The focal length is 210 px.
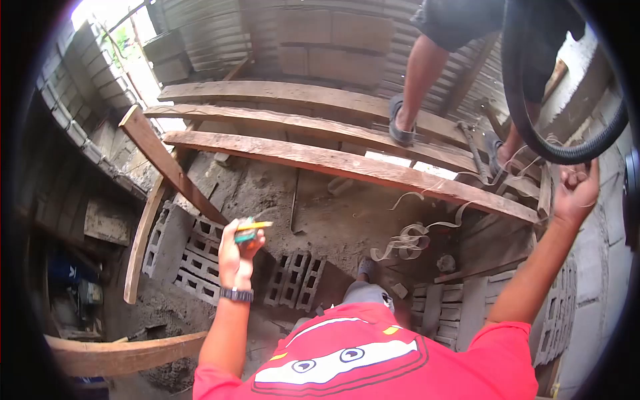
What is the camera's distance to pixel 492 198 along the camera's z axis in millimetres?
604

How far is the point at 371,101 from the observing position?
30.93 inches

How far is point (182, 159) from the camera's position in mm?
1592

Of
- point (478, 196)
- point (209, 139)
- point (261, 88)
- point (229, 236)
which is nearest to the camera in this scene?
point (229, 236)

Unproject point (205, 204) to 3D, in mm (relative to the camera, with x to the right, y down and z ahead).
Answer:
(-649, 20, 961)

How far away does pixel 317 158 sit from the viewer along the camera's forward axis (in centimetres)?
65.2

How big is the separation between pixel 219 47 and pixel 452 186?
1918mm

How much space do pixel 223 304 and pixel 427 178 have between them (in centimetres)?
67.6

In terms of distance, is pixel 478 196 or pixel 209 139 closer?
pixel 478 196

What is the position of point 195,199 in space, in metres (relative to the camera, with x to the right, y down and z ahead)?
(-0.659, -0.005, 0.875)

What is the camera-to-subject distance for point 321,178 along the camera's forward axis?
5.654 feet

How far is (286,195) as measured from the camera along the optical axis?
5.556ft

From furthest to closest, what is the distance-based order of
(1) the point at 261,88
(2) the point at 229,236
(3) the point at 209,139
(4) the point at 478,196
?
(1) the point at 261,88 > (3) the point at 209,139 > (4) the point at 478,196 > (2) the point at 229,236

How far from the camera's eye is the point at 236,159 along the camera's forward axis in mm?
1738

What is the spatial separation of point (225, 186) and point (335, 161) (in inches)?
55.74

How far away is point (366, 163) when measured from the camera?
64.8cm

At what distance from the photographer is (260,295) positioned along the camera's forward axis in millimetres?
1289

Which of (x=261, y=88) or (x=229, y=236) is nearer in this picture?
(x=229, y=236)

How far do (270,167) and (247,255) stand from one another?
142.5cm

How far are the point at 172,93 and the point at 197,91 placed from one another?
0.849 ft

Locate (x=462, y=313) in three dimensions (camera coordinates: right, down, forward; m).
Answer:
(0.718, 0.600, 0.781)

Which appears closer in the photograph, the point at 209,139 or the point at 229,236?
the point at 229,236

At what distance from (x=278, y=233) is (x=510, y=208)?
1.521 m
